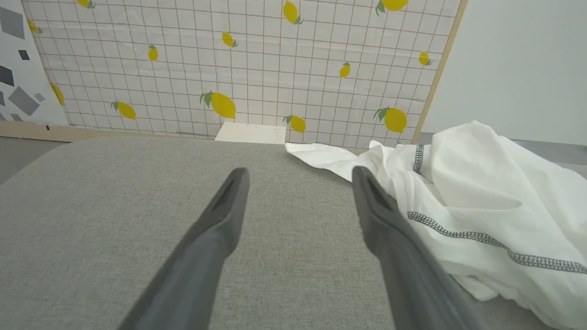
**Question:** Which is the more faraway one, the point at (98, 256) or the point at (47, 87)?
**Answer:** The point at (47, 87).

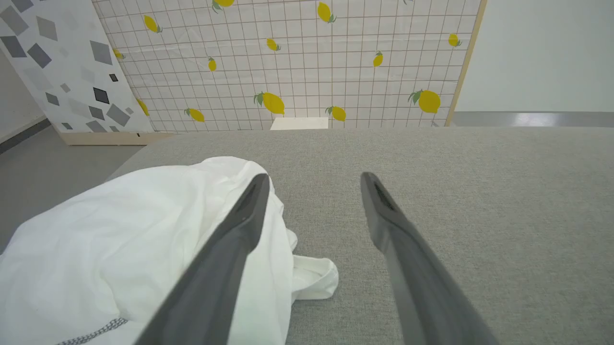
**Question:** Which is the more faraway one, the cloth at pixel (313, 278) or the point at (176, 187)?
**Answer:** The point at (176, 187).

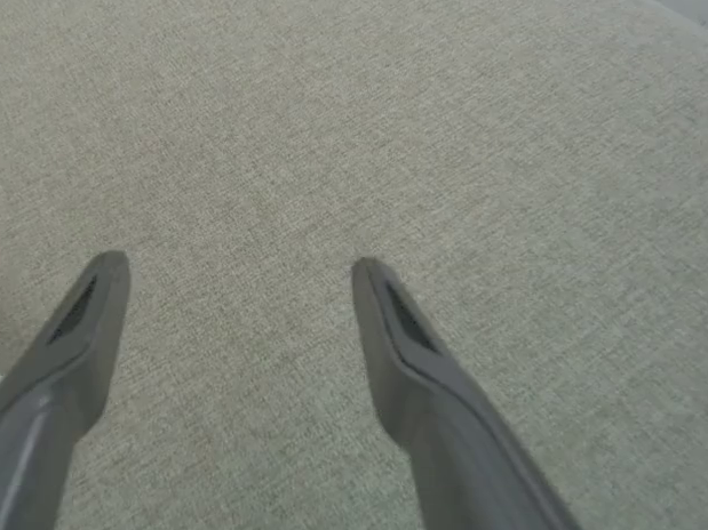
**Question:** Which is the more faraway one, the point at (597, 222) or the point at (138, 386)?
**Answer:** The point at (597, 222).

